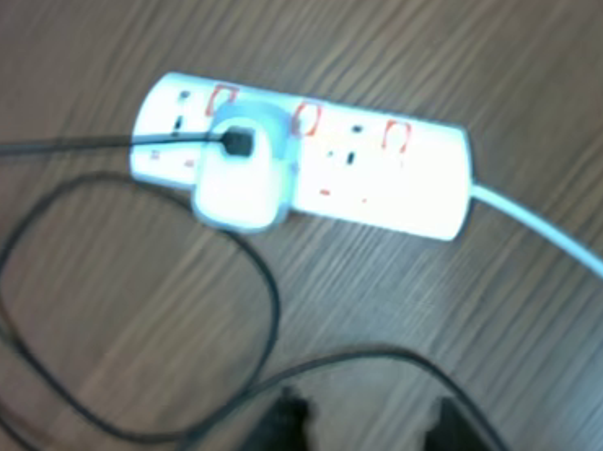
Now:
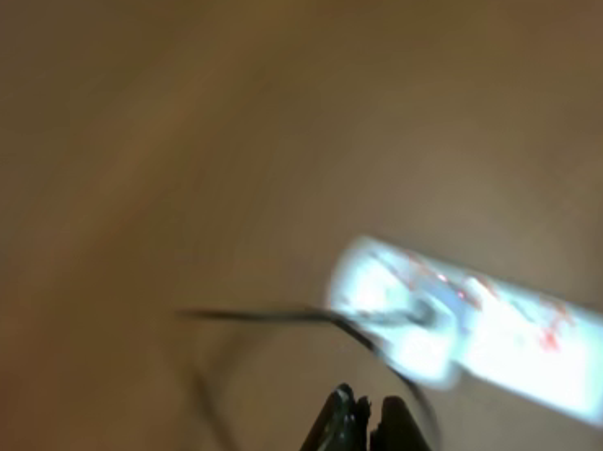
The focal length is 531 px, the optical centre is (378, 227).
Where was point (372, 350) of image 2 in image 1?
[189, 213]
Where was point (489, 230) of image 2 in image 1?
[309, 40]
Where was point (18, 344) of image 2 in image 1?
out of view
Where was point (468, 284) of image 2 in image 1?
[287, 104]
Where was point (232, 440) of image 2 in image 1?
[26, 348]
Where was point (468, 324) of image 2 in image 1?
[293, 152]
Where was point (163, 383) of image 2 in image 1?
out of view
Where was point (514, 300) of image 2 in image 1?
[343, 115]
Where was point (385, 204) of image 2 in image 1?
[176, 23]
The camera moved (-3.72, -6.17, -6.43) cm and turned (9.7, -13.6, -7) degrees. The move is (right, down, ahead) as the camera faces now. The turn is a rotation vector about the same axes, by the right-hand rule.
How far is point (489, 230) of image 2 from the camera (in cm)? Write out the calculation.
Same point in image 1: (309, 40)
Lens distortion: small
Corrected for the turn = (309, 40) rotated by (-9.7, 13.6, 7) degrees = (453, 137)
Shift in y = 137 - 230 = -93 px
Pixels from centre = 137 - 227 = -90 px
Depth = (focal length · move down - pixels from centre · move ahead) / shift = (531 · (-6.17) - (-90) · (-6.43)) / (-93) = (-3276.27 - 578.7) / (-93) = -3854.97 / (-93) = 41.5 cm
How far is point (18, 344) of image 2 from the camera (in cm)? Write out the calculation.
Same point in image 1: out of view, so can't triangulate
Depth ≈ 55.0 cm
